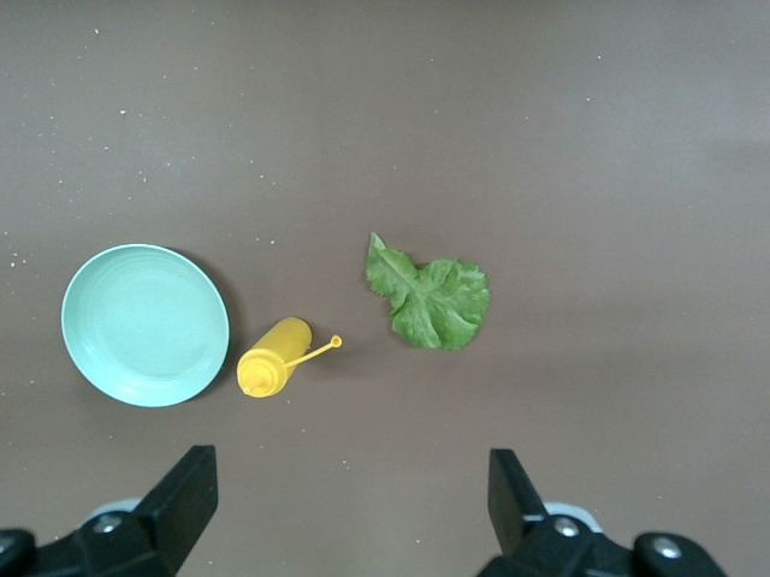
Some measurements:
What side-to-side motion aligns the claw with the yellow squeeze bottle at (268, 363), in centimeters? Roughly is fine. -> 10 centimeters left
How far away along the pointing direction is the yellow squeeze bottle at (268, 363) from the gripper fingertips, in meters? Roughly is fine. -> 0.26 meters
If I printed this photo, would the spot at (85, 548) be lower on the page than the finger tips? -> yes
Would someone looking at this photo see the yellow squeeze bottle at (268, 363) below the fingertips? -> no
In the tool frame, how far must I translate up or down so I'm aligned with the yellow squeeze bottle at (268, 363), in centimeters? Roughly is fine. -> 4 centimeters down
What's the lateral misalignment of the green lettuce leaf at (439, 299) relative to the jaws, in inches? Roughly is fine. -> 3 inches right
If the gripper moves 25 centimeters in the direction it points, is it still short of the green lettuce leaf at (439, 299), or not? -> yes
